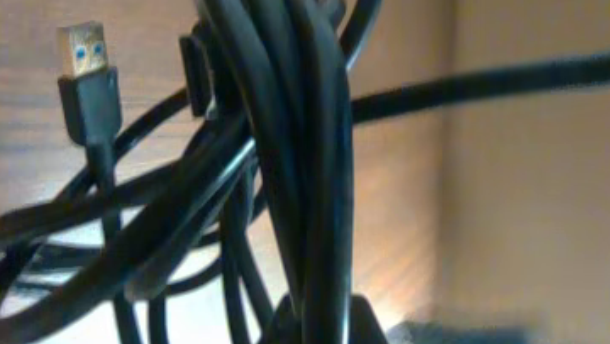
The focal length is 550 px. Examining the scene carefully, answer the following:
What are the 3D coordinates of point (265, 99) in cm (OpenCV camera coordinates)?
(-0.6, -1.2, 8.9)

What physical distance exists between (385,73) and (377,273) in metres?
0.236

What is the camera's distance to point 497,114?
84.8cm

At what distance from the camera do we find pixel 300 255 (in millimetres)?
85

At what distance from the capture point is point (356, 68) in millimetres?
564

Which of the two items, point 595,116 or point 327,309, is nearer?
point 327,309

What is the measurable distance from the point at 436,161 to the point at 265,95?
2.527 ft

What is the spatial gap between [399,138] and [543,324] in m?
0.407

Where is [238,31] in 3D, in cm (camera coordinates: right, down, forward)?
(-1.1, -2.4, 9.2)

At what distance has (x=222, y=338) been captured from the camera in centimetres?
41.4

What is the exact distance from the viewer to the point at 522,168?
2.757ft

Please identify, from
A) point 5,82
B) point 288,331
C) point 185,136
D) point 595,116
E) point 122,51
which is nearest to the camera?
point 288,331

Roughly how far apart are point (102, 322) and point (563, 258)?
72.2cm

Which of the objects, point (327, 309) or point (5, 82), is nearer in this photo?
point (327, 309)

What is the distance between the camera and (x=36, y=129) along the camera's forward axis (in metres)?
0.271

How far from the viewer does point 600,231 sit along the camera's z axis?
79.6 centimetres

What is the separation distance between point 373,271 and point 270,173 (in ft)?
1.910

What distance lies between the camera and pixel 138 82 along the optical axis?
0.321m

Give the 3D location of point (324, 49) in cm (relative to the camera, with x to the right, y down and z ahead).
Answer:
(0.3, -2.1, 9.2)

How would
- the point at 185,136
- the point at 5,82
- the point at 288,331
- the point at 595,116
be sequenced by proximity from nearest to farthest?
the point at 288,331, the point at 5,82, the point at 185,136, the point at 595,116

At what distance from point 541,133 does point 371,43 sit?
0.374 metres

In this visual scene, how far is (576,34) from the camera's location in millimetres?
779
